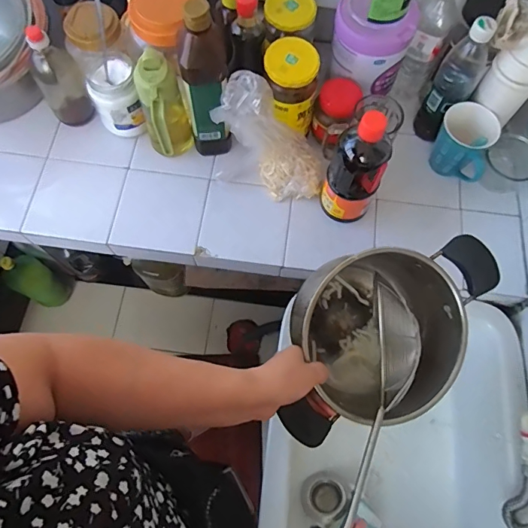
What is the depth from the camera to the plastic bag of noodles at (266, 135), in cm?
67.1
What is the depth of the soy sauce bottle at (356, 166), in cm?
64.5
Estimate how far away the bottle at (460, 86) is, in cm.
69.6
